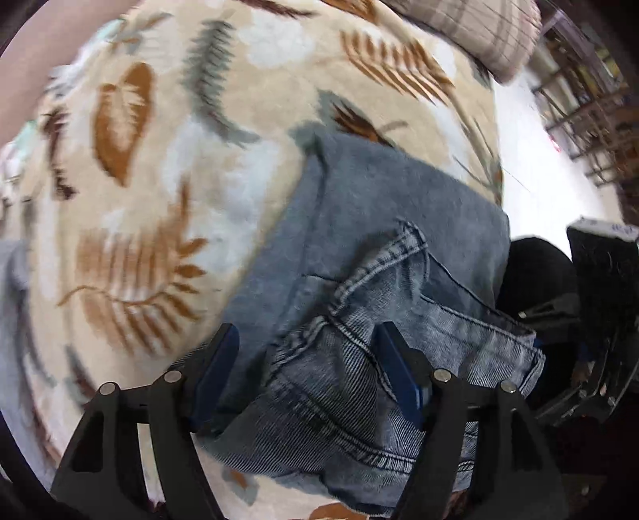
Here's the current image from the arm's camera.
the leaf-patterned blanket at 159,160 distance from viewpoint (centimeters): 17.3
distance camera to the surface at 191,232 (centimeters): 17.2
farther from camera (the surface at 224,85 vs the surface at 292,407): surface at 224,85
the surface at 139,350 observed depth (centimeters): 16.1
